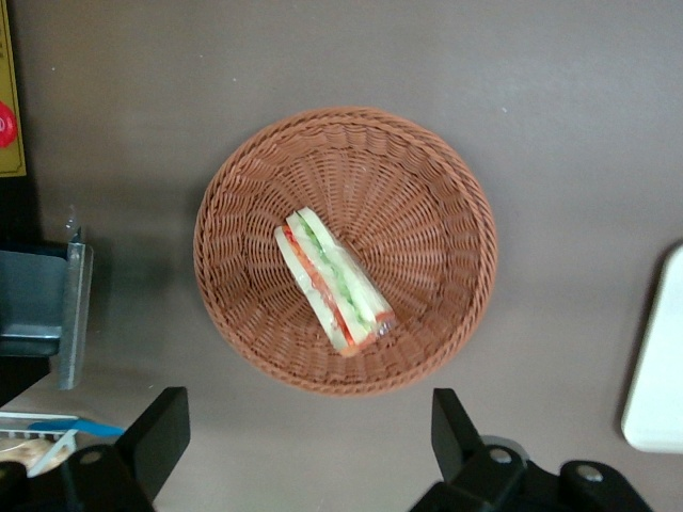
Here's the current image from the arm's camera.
| distance from camera to the basket near (448, 224) | 421 millimeters. |
| the spot at (318, 203) camera depth | 423 millimeters. |
| the spot at (86, 453) depth estimate | 104 millimeters. |
